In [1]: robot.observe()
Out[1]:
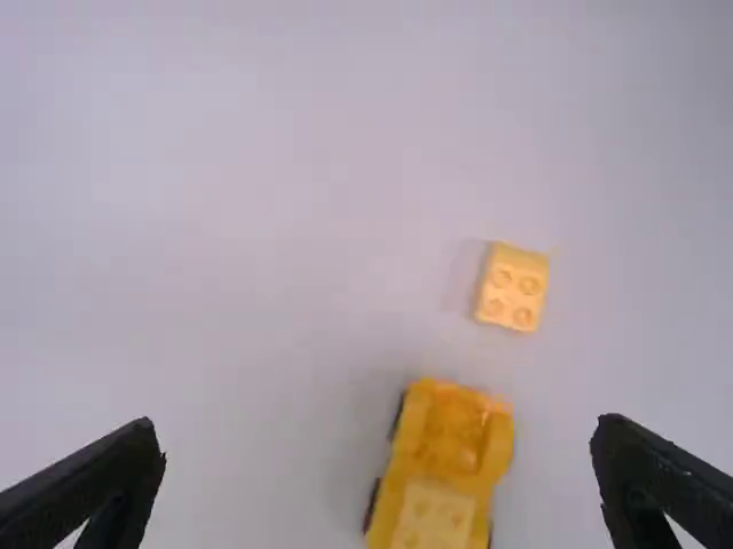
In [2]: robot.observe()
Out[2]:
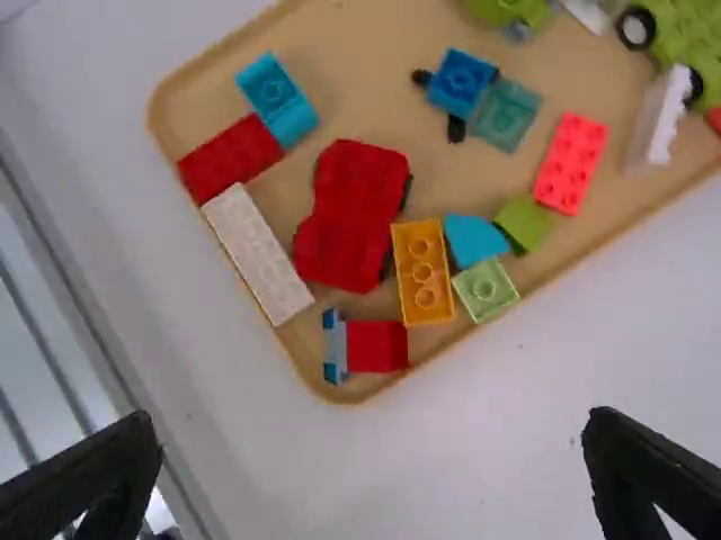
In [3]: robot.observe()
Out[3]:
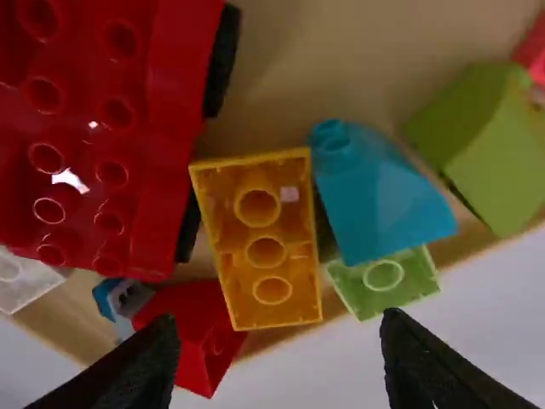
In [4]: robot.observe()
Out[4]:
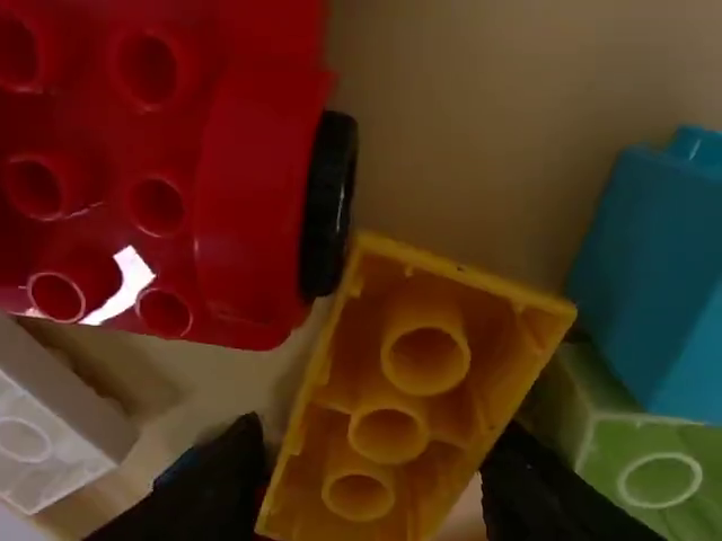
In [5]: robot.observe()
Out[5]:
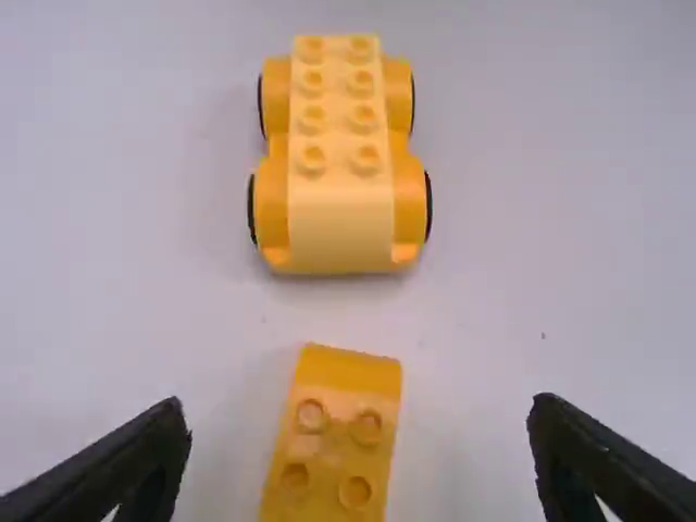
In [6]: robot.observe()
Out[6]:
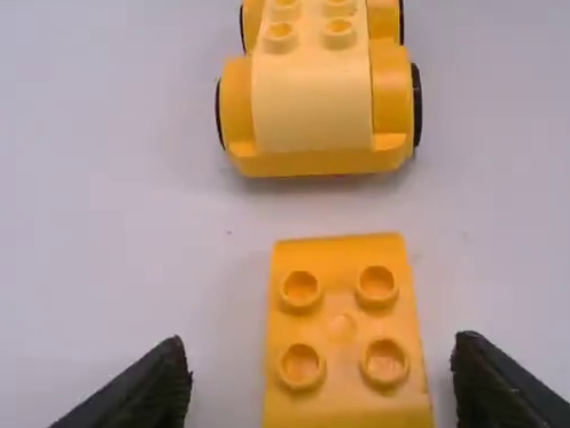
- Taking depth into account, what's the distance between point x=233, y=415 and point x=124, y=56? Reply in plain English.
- As the crow flies, point x=233, y=415 to point x=124, y=56 is 0.166 meters.
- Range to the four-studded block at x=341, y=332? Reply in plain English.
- The range from the camera to the four-studded block at x=341, y=332 is 0.090 meters.
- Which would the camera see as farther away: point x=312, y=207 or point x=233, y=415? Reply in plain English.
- Out of point x=312, y=207 and point x=233, y=415, the one further from the camera is point x=312, y=207.
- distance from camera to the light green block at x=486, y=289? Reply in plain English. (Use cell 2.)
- The depth at the light green block at x=486, y=289 is 0.275 meters.
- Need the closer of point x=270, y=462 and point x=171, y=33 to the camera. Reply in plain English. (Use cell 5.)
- Between point x=270, y=462 and point x=171, y=33, the one that comes first in depth is point x=270, y=462.
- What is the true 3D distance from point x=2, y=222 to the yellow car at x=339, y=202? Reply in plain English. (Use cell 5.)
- Taking depth into account, point x=2, y=222 and the yellow car at x=339, y=202 are 0.136 meters apart.
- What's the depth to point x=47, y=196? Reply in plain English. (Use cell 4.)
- In camera coordinates, point x=47, y=196 has a depth of 0.062 meters.
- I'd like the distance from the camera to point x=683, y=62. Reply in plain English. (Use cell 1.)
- The distance from the camera to point x=683, y=62 is 0.254 meters.
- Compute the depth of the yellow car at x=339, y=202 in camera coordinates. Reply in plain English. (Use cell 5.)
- From the lens, the yellow car at x=339, y=202 is about 0.129 meters away.
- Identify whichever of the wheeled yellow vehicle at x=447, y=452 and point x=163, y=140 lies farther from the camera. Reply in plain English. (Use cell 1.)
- Comparing the wheeled yellow vehicle at x=447, y=452 with point x=163, y=140, the object at greater depth is point x=163, y=140.
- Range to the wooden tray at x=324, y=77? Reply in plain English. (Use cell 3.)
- The depth of the wooden tray at x=324, y=77 is 0.101 meters.
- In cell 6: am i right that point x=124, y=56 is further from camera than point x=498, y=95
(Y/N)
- Y
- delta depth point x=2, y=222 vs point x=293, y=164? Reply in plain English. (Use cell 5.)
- The front-to-back separation from point x=293, y=164 back to point x=2, y=222 is 0.032 meters.
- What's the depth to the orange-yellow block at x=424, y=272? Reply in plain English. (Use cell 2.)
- The orange-yellow block at x=424, y=272 has a depth from the camera of 0.279 meters.
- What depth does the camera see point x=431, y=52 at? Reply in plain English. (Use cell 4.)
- The camera sees point x=431, y=52 at a depth of 0.071 meters.
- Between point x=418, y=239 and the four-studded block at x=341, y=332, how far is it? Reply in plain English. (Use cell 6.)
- The distance separating the four-studded block at x=341, y=332 and point x=418, y=239 is roughly 0.047 meters.
